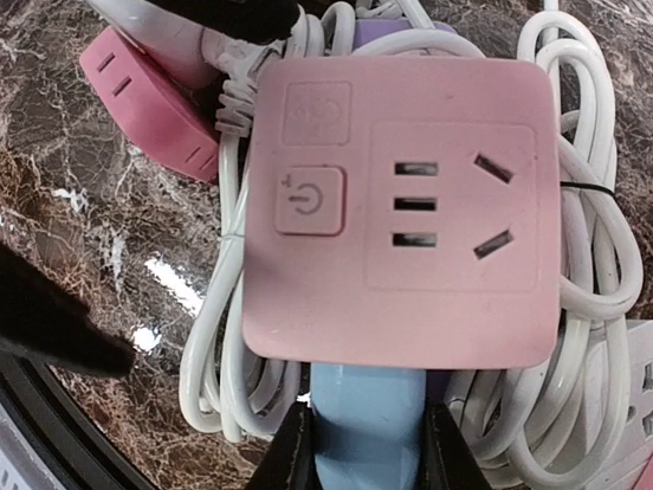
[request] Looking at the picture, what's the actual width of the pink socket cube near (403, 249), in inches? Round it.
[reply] roughly 2 in
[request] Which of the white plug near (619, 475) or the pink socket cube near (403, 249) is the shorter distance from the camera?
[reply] It's the pink socket cube.
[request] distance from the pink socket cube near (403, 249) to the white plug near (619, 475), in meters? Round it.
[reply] It comes to 0.13 m.
